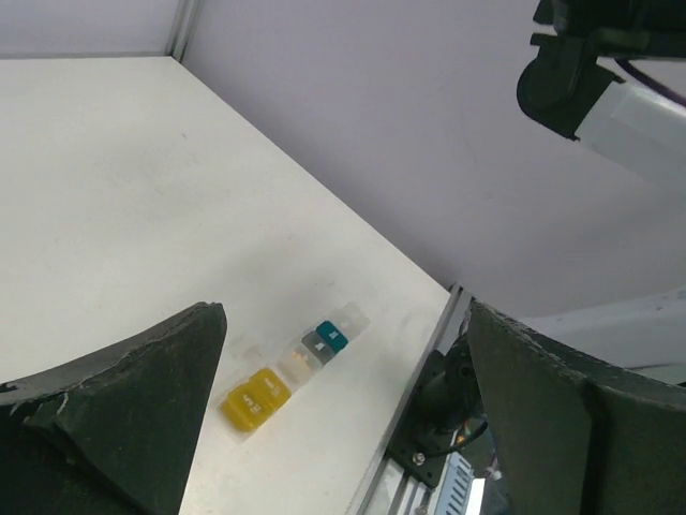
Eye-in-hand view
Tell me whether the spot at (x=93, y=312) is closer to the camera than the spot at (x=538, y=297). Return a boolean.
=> true
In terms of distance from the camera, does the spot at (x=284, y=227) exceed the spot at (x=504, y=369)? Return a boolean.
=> true
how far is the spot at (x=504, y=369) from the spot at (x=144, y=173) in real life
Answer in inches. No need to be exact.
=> 22 inches
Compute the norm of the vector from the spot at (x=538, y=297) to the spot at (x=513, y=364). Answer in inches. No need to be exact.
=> 28 inches
